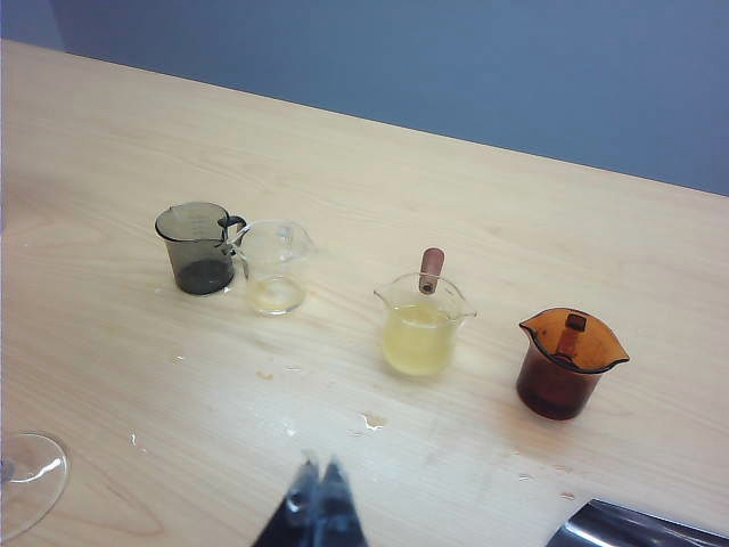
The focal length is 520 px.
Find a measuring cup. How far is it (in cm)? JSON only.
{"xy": [424, 321], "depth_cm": 41.7}
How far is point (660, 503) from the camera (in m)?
0.335
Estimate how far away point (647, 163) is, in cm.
65.1
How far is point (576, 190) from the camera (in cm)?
62.9
